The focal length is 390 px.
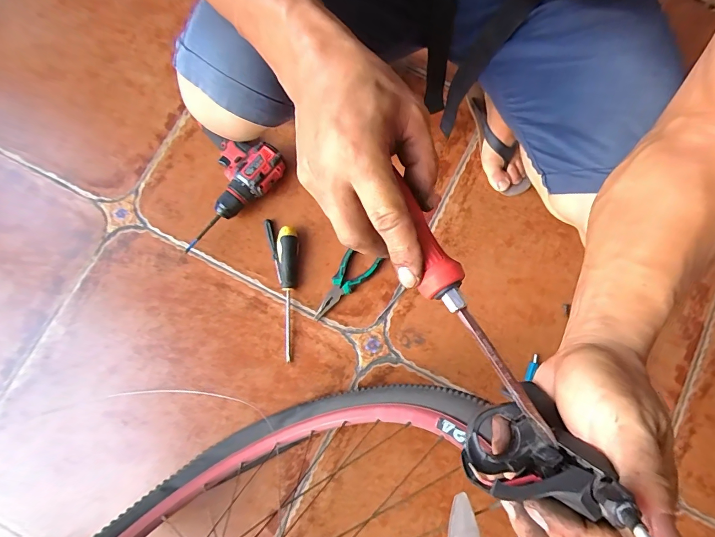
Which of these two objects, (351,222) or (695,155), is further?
(695,155)

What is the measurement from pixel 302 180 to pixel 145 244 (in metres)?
0.525

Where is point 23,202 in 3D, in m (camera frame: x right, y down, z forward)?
(-0.557, -0.110, 0.660)

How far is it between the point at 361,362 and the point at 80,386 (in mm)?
442

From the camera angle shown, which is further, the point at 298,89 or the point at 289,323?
the point at 289,323

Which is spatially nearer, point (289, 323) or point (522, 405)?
point (522, 405)

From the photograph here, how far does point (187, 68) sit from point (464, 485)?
25.29 inches

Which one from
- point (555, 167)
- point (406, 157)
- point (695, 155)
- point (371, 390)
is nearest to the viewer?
point (406, 157)

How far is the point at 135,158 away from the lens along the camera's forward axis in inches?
27.30

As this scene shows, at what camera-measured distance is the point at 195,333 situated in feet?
2.097

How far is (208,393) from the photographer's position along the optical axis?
62.3 centimetres

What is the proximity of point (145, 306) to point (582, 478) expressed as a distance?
0.657 meters

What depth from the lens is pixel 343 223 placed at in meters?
0.230

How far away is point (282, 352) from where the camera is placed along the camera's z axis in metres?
0.638

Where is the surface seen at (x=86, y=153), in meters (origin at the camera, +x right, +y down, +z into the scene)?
(-0.461, -0.195, 0.673)

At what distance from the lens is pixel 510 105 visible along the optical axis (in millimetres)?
443

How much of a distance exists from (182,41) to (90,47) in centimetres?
63.5

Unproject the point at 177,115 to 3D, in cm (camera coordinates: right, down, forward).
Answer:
(-32.8, -27.8, 71.6)

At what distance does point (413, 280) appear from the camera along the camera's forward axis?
22.3 centimetres

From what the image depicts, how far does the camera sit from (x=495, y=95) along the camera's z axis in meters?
0.470

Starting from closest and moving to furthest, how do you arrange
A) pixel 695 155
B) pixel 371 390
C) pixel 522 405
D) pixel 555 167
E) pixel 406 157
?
pixel 522 405, pixel 406 157, pixel 695 155, pixel 555 167, pixel 371 390

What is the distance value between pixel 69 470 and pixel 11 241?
36.8 cm

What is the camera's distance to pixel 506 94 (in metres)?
0.447
